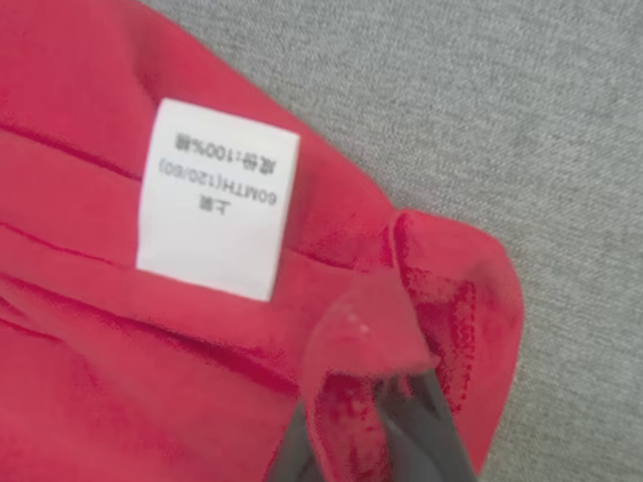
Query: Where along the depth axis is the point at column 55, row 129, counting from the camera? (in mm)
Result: 142 millimetres
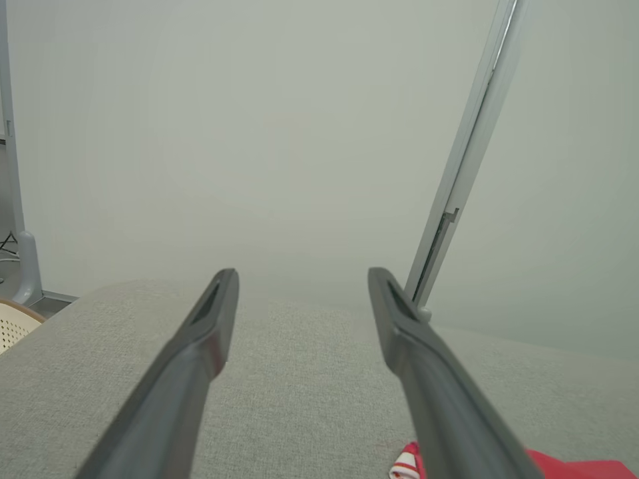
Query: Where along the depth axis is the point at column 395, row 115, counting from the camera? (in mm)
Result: 697 millimetres
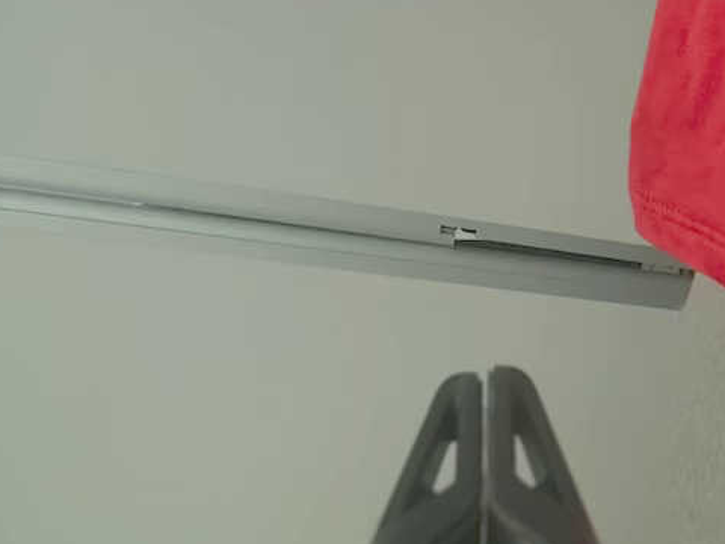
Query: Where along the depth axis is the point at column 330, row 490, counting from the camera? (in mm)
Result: 862 millimetres
